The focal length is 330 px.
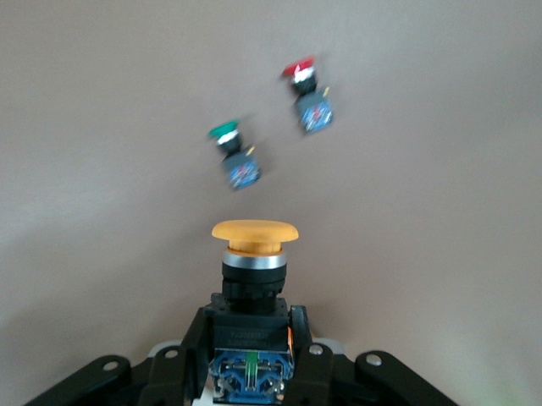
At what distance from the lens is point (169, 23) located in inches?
14.80

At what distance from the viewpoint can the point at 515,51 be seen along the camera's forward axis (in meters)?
0.376

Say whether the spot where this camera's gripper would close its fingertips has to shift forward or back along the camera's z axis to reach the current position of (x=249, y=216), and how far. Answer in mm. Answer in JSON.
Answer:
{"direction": "forward", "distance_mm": 275}

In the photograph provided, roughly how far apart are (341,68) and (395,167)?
0.140 meters

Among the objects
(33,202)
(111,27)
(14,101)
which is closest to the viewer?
(111,27)

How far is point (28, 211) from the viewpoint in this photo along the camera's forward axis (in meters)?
0.443

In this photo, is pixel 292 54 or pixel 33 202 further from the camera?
pixel 33 202

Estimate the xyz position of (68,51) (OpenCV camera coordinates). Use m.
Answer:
(-0.244, -0.183, 0.386)

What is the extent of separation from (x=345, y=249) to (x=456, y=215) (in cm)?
15.3

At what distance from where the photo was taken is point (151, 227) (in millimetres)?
446

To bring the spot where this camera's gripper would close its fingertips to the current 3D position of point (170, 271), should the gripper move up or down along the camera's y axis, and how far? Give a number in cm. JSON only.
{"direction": "down", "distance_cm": 3.5}

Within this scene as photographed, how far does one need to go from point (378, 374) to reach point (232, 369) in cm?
6.6

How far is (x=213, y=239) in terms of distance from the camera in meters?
0.449

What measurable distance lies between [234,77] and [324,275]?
28.7 centimetres

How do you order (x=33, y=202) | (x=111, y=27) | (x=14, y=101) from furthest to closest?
(x=33, y=202) > (x=14, y=101) > (x=111, y=27)

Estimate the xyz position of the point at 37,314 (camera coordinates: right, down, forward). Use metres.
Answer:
(-0.353, 0.165, 0.486)

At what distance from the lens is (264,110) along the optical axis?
0.400 meters

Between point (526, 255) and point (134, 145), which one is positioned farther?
point (526, 255)

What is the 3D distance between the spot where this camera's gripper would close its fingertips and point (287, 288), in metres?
0.309

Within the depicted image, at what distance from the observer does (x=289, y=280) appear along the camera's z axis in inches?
18.21

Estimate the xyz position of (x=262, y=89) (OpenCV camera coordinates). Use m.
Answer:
(-0.013, -0.139, 0.394)

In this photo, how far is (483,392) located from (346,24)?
0.575 m

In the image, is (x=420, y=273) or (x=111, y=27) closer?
(x=111, y=27)

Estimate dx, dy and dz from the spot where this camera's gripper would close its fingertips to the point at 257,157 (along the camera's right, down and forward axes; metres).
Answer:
(-0.010, -0.119, 0.253)

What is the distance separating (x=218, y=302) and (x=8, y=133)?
42.9cm

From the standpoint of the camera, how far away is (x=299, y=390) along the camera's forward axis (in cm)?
8.9

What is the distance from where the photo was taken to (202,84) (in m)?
0.394
